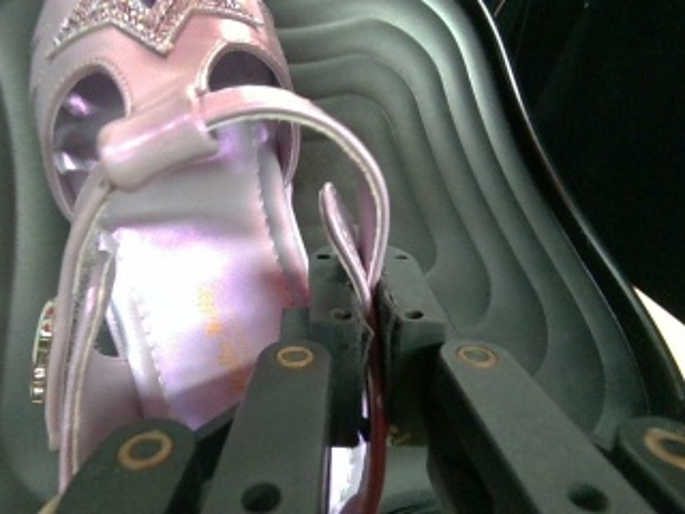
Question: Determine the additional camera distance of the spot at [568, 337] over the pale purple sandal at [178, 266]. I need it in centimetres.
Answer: 6.0 centimetres

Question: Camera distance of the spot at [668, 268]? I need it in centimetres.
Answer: 84.0 centimetres

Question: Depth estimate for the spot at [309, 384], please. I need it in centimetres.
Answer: 6.7 centimetres

